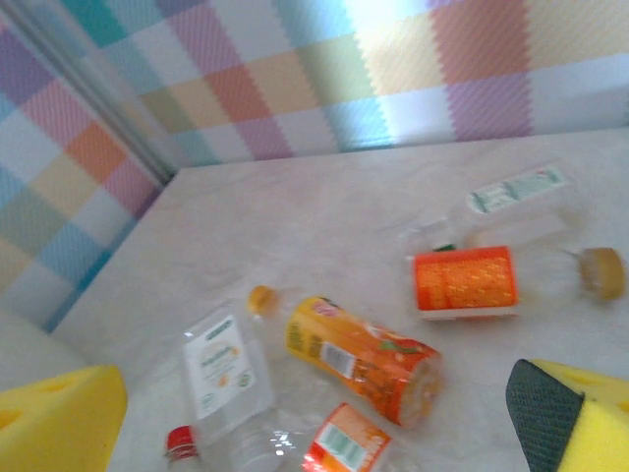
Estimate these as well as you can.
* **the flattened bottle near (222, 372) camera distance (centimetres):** 35.4
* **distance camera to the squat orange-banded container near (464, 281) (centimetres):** 30.3
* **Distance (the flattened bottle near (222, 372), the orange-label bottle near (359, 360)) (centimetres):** 13.5
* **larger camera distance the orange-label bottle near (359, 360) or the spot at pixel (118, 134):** spot at pixel (118, 134)
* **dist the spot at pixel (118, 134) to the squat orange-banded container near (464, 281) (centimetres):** 71.7
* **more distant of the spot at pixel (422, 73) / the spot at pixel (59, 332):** spot at pixel (59, 332)
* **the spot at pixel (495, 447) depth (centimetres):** 27.3
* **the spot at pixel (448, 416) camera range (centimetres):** 29.8
